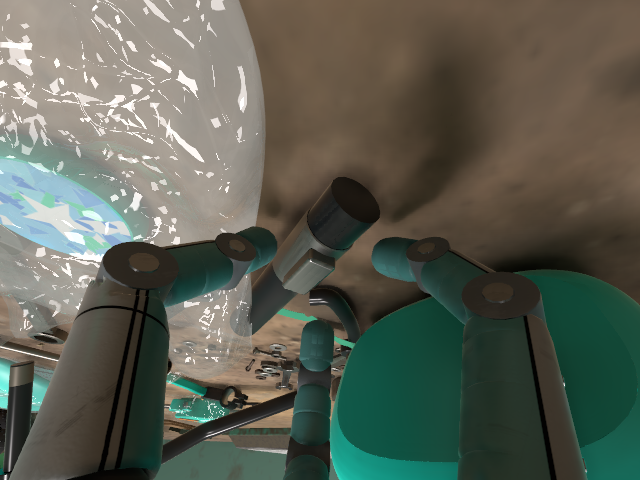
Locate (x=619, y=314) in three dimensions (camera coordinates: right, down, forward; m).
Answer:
(0.120, 0.030, 0.107)

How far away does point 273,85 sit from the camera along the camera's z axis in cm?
9.2

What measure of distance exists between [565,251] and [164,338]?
0.196 metres

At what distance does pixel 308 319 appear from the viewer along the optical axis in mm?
235

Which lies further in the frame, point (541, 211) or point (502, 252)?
point (502, 252)

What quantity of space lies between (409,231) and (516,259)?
71 millimetres

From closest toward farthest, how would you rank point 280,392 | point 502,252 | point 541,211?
point 541,211, point 502,252, point 280,392

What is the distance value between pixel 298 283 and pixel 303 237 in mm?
24

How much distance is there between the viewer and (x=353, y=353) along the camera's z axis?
0.635ft

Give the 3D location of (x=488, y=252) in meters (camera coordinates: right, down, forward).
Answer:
(0.097, 0.007, 0.155)

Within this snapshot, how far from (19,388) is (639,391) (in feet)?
1.914

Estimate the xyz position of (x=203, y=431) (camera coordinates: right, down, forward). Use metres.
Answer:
(-0.173, 0.284, 0.398)

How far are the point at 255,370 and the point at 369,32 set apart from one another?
38.9 centimetres

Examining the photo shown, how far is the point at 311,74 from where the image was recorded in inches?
3.52

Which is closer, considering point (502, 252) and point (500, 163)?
point (500, 163)

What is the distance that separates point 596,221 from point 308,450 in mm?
173

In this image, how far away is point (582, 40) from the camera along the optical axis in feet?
0.260

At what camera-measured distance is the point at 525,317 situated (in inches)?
2.44

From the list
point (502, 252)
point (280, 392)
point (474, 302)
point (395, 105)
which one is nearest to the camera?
point (474, 302)

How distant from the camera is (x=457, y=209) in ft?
0.430

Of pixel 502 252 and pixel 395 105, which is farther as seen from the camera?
pixel 502 252

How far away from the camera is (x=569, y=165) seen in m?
0.110

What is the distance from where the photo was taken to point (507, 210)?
130mm
